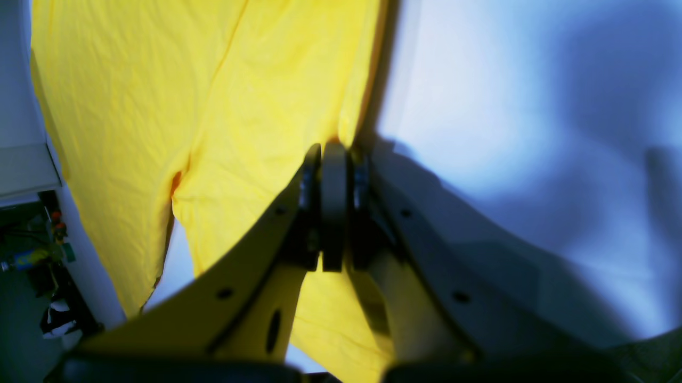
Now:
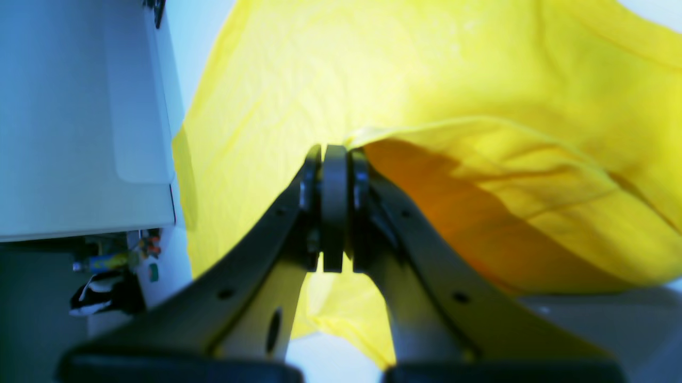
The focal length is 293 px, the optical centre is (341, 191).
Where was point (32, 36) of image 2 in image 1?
out of view
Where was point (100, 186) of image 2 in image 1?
out of view
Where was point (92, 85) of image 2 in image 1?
out of view
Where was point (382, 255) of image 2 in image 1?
on the gripper
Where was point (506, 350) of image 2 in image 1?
on the gripper
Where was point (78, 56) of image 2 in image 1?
out of view
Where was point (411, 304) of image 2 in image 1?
on the gripper
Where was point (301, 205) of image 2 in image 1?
on the gripper
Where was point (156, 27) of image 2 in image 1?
out of view
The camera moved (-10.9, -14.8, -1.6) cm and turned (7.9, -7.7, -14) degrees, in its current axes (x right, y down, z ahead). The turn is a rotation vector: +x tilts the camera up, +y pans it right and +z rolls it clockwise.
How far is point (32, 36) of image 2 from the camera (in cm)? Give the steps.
In image 1: out of view, so can't triangulate
Depth by eye ≈ 57.6 cm
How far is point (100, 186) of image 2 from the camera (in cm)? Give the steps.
In image 1: out of view, so can't triangulate
Depth by eye ≈ 58.5 cm
